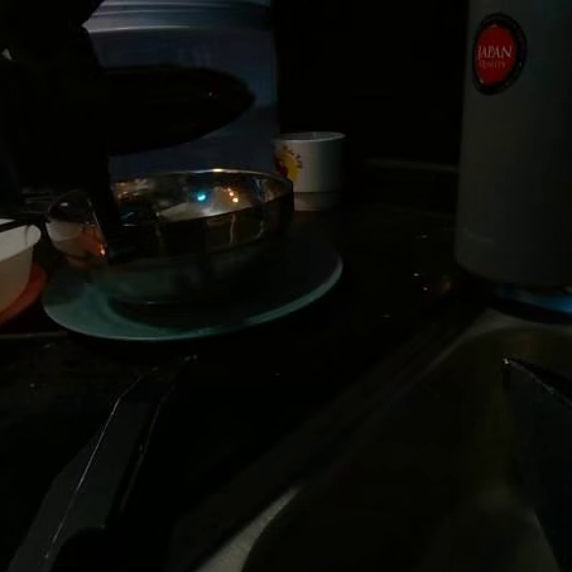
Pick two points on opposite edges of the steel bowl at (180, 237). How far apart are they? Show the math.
Actual span ≈ 14.7 cm
Endpoints: (54, 245), (285, 231)
Span in pixels = √((285 − 54)² + (245 − 231)²) = 231 px
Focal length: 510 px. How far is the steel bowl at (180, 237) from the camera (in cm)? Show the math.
Distance = focal length × actual span / span in pixels = 510 × 14.7 / 231 = 32.5 cm
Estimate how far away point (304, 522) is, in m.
0.259
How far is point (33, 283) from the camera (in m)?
0.375
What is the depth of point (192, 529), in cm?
22.2
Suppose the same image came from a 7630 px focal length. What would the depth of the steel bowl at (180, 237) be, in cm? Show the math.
Distance = focal length × actual span / span in pixels = 7630 × 14.7 / 231 = 485.5 cm
